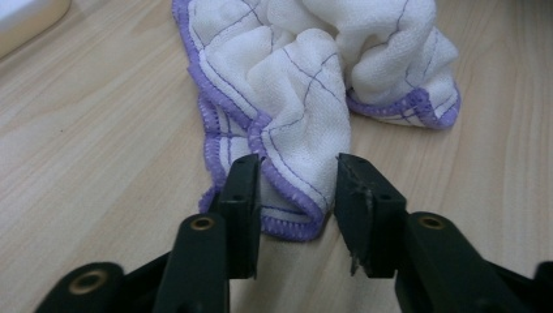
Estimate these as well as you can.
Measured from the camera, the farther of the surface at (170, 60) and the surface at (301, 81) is the surface at (170, 60).
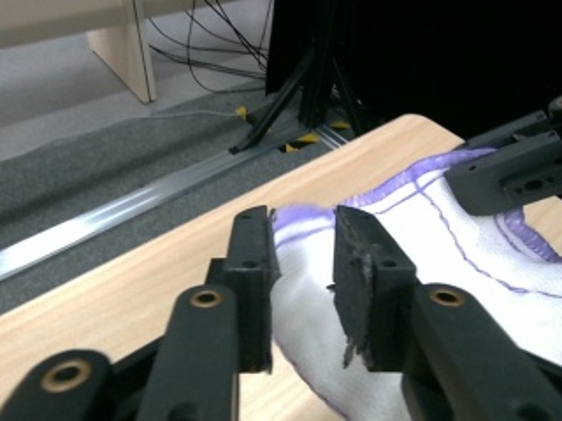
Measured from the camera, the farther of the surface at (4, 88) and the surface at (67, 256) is the surface at (4, 88).
